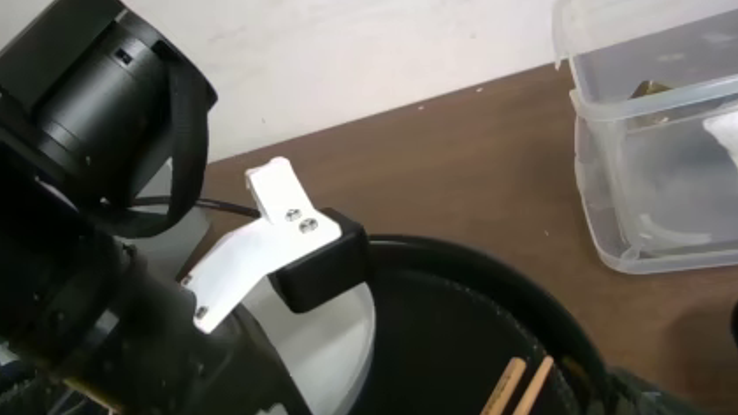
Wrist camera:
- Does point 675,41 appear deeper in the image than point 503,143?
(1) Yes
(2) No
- 2
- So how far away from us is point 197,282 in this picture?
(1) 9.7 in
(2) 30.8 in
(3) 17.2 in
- 1
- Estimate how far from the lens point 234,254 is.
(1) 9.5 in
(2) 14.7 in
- 1
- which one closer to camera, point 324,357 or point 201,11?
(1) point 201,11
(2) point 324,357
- 2
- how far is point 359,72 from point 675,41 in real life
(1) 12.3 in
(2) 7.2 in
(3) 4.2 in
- 1
